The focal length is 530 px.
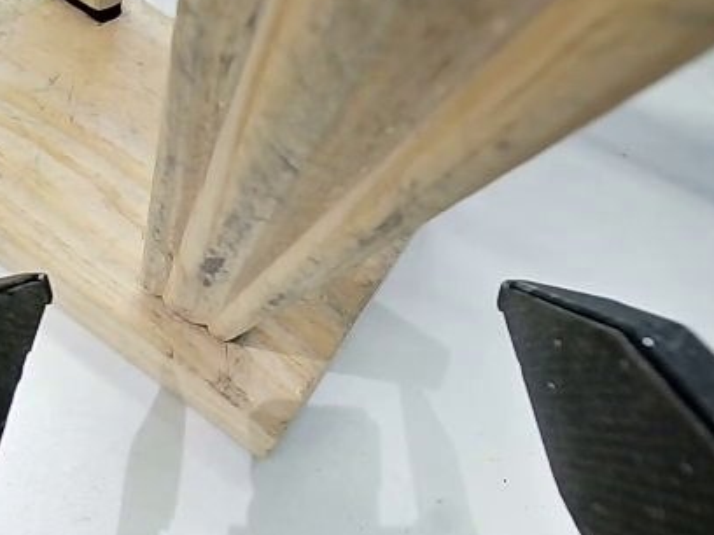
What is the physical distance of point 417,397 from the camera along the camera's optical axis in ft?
0.691

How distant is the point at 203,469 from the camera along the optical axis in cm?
16.8

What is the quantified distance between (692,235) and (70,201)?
323 millimetres

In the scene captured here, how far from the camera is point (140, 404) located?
17.0cm

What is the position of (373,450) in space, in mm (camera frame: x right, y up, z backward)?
(5, -66, -193)

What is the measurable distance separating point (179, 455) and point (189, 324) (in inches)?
1.70

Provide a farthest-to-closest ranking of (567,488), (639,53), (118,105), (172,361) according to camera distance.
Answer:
1. (118,105)
2. (172,361)
3. (567,488)
4. (639,53)

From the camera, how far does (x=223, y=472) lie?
0.169m

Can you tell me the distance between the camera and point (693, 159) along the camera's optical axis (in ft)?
1.204

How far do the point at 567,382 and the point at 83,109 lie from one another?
0.644ft

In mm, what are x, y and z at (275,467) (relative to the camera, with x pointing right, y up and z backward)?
(-28, -68, -176)

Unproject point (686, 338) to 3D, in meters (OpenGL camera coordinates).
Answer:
(0.040, -0.009, -0.071)

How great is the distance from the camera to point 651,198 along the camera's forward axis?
332 millimetres

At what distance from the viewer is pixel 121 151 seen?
19.3cm

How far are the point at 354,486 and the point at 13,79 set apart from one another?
0.655 ft

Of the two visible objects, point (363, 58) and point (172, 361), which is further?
point (172, 361)

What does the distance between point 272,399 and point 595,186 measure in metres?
0.239

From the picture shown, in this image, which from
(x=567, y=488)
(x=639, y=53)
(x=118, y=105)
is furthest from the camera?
(x=118, y=105)

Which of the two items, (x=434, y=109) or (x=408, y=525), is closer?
(x=434, y=109)

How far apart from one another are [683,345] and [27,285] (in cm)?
9.8

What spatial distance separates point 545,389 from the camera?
0.292 feet

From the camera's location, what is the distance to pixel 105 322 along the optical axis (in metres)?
0.166

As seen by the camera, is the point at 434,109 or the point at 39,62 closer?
the point at 434,109
